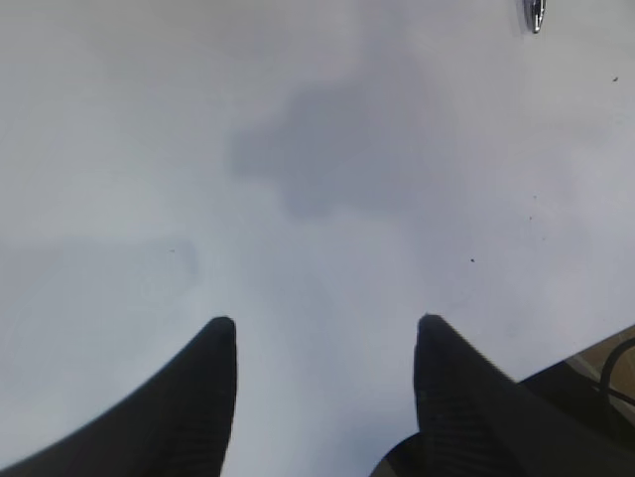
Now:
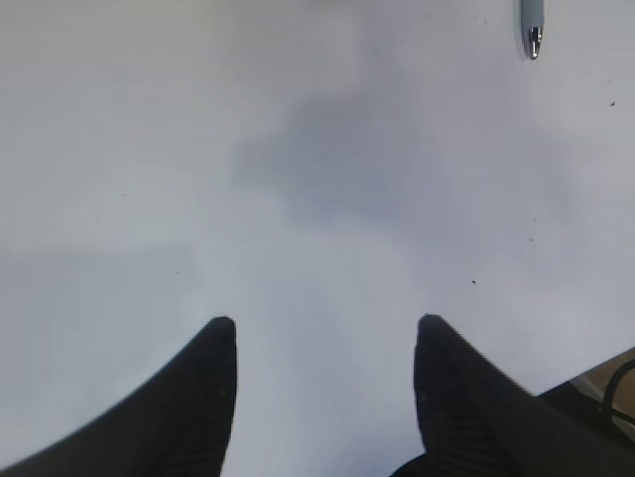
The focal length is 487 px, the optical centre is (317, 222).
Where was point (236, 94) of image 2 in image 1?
[230, 70]
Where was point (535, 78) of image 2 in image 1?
[536, 53]
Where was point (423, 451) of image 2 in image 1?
[419, 430]
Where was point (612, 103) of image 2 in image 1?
[614, 79]
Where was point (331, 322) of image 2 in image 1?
[328, 302]
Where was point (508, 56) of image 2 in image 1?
[509, 31]
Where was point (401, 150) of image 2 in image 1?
[399, 128]
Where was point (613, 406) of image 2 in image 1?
[610, 386]
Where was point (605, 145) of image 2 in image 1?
[606, 123]
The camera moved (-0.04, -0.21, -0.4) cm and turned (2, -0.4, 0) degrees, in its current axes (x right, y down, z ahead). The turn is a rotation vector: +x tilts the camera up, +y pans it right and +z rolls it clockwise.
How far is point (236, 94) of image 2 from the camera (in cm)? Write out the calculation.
In image 1: (230, 70)
Lens distortion: small
With the camera's turn undone = (230, 70) rotated by (-2, 0.4, 0) degrees = (234, 89)
Shift in y = 89 - 94 = -5 px, too small to triangulate
Estimated depth ~ 25.9 cm
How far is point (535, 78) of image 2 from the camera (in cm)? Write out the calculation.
In image 1: (536, 53)
Lens distortion: small
With the camera's turn undone = (536, 53) rotated by (-2, 0.4, 0) degrees = (538, 71)
Shift in y = 71 - 78 = -7 px, too small to triangulate
Estimated depth ~ 27.9 cm
